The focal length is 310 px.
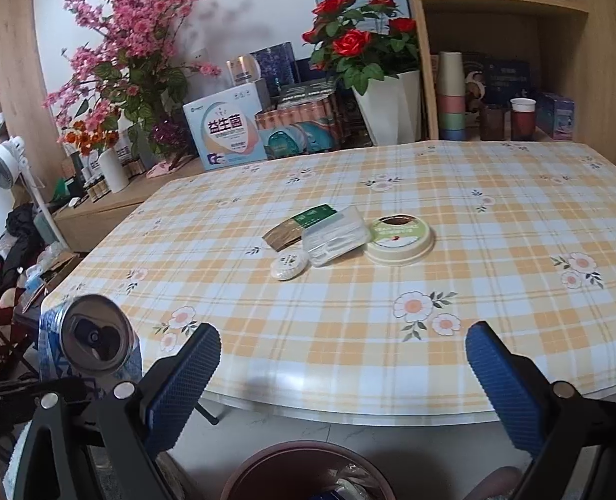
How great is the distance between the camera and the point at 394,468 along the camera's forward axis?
0.529 metres

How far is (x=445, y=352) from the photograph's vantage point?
0.750ft

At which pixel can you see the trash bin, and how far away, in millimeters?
(248,485), 380 millimeters

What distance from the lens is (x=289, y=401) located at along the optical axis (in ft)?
0.804

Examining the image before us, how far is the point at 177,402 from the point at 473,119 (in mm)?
915

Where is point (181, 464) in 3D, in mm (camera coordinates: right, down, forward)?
(-360, 571, 627)

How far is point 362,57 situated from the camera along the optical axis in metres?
0.558

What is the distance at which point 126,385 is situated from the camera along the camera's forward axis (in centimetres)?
7.2

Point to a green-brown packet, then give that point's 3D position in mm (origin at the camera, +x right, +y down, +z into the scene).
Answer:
(301, 223), at (-10, -37, 439)

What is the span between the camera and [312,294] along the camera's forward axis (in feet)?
1.082

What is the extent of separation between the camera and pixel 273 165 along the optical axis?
0.716 metres

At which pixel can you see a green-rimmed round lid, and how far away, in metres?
(401,241), 0.336 metres

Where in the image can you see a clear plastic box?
(333, 236)

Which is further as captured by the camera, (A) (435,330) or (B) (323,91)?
(B) (323,91)

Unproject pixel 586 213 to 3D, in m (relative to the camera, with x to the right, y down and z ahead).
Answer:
(0.391, -0.049, 0.300)

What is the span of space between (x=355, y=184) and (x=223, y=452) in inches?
28.23

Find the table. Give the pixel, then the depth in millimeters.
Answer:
(519,281), 261 millimeters

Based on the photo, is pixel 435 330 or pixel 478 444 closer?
pixel 435 330

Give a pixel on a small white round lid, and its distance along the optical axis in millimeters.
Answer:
(288, 266), 359 millimeters

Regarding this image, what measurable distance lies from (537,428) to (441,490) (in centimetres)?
65.3

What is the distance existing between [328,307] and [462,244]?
0.568 ft

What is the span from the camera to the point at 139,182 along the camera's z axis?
1.168m

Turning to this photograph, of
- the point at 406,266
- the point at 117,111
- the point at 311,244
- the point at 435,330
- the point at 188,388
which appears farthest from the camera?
the point at 117,111
